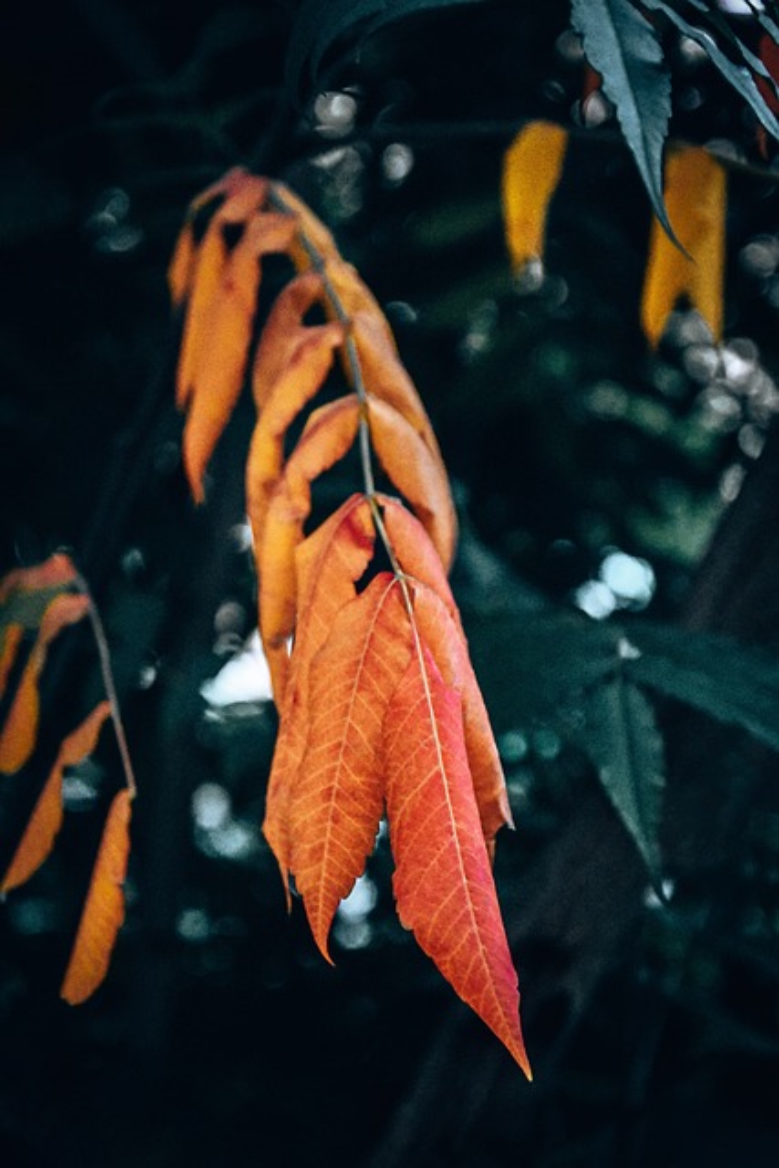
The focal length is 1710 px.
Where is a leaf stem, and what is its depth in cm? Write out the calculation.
Position in the image: (110, 685)
Opposite edges: (77, 570), (134, 798)
Size in pixels = sqrt((134 - 77)^2 + (798 - 570)^2) = 235 px
Actual size: about 6.3 cm
Distance from the camera = focal length * actual size / size in pixels = 1710 * 6.3 / 235 = 45.8 cm
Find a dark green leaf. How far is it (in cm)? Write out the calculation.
Position in the image: (628, 760)
Opposite edges: (610, 679), (657, 884)
Size in pixels = sqrt((657 - 610)^2 + (884 - 679)^2) = 210 px
Actual size: about 5.9 cm
Distance from the camera = focal length * actual size / size in pixels = 1710 * 5.9 / 210 = 48.0 cm
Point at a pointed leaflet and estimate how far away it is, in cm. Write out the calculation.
Position in the image: (447, 849)
Opposite edges: (418, 645), (528, 1072)
Size in pixels = sqrt((528 - 418)^2 + (1072 - 645)^2) = 441 px
Actual size: about 9.4 cm
Distance from the camera = focal length * actual size / size in pixels = 1710 * 9.4 / 441 = 36.4 cm
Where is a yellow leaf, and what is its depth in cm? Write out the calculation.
Position in the image: (101, 907)
Opposite edges: (77, 1004), (128, 791)
Size in pixels = sqrt((128 - 77)^2 + (1004 - 791)^2) = 219 px
Actual size: about 5.7 cm
Distance from the camera = focal length * actual size / size in pixels = 1710 * 5.7 / 219 = 44.5 cm
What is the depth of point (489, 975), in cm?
35.7
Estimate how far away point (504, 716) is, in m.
0.51
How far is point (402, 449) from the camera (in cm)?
43.4
